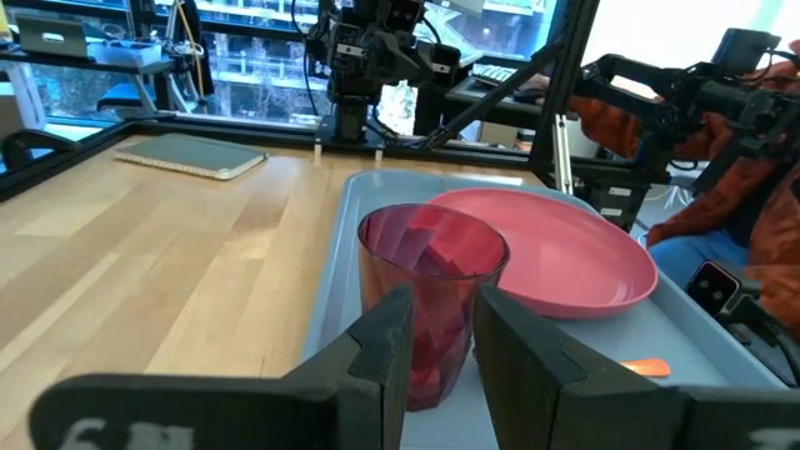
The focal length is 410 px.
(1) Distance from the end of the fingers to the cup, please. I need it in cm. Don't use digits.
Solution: eighteen centimetres
